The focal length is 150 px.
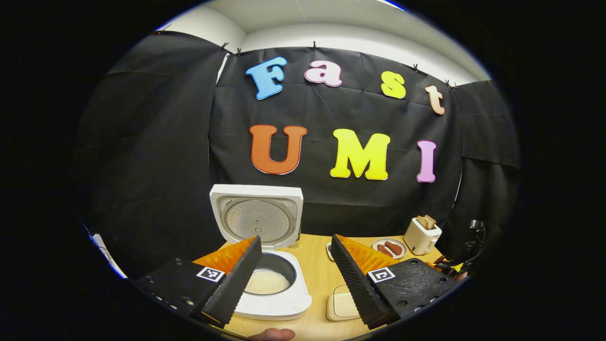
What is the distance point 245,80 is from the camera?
712mm

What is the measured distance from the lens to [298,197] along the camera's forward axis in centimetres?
33.8

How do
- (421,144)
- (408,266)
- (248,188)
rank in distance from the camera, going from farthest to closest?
1. (421,144)
2. (248,188)
3. (408,266)

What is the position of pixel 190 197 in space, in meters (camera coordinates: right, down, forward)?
(-0.593, 0.157, 0.634)

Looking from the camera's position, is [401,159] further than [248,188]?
Yes

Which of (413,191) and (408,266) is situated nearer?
(408,266)

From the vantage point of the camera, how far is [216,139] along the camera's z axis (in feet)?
2.488

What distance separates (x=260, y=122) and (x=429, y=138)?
1020 mm

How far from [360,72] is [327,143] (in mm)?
560

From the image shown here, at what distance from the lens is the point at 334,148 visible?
0.759 meters

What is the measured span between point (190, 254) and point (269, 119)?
39.56 inches

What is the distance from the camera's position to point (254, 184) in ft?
2.627

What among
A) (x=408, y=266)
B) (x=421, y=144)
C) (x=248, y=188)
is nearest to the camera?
(x=408, y=266)

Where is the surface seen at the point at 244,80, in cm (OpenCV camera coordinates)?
(-34.9, -62.7, 71.3)

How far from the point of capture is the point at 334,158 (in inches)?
30.19

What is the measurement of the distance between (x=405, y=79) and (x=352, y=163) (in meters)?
0.779

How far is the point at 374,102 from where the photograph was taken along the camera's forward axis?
68.9 cm

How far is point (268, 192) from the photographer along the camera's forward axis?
324 millimetres

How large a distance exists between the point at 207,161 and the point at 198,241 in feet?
1.793

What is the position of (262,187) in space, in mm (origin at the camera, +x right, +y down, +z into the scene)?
(-90, 41, 336)

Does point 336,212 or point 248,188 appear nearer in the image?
point 248,188

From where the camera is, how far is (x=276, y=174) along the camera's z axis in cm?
79.3

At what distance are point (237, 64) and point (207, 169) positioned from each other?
0.802 metres
